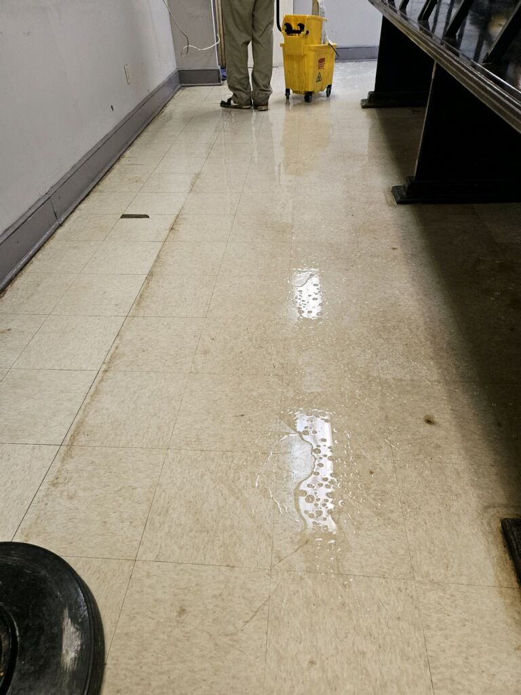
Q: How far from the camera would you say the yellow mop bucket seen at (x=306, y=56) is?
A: 14.1 ft
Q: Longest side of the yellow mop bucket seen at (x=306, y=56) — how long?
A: 2.2 ft
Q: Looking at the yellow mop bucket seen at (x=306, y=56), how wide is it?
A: 1.3 ft
